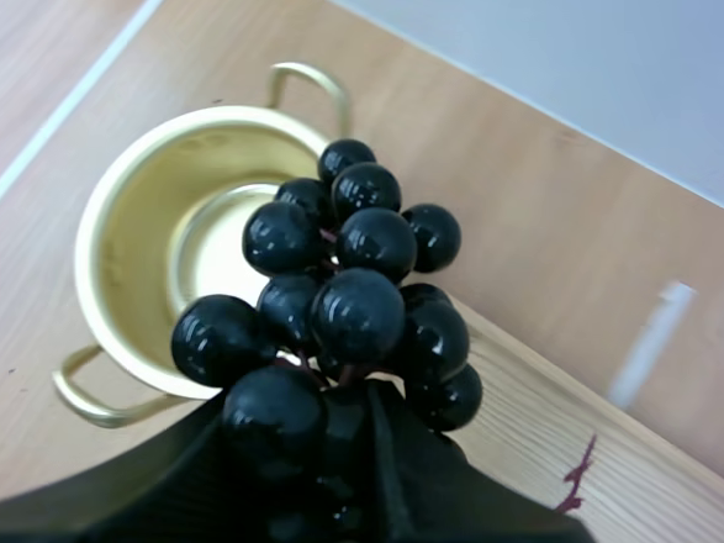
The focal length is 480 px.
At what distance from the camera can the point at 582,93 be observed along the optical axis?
0.29 meters

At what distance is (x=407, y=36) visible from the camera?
35.8 cm

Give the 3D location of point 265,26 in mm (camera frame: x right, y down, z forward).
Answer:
(-76, -193, 375)

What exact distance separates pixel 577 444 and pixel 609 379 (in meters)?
0.05

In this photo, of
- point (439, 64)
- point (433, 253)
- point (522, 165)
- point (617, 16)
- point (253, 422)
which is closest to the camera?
point (253, 422)

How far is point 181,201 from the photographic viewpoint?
308 millimetres

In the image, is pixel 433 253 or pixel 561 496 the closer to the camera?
pixel 433 253

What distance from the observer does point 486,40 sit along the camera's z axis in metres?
0.31

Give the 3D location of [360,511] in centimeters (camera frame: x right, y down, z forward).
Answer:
(0.0, 4.9, 9.8)

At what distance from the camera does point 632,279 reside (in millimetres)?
301

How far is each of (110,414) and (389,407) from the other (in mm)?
289

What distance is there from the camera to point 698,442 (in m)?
0.28

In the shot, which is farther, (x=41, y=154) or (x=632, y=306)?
(x=41, y=154)

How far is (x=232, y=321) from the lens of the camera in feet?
0.35

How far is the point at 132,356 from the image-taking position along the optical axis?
0.25m

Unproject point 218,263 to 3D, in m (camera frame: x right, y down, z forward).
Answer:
(-0.090, -0.005, 0.303)

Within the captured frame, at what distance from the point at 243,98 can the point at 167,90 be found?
0.06 m

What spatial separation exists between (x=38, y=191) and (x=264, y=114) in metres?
0.21

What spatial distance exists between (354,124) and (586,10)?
163 millimetres

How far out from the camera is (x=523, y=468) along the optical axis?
27.8 centimetres

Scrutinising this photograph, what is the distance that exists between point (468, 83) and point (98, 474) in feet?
1.12

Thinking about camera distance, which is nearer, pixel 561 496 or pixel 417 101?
pixel 561 496

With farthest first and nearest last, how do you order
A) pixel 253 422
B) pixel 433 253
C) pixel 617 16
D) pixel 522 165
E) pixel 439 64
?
pixel 439 64, pixel 522 165, pixel 617 16, pixel 433 253, pixel 253 422
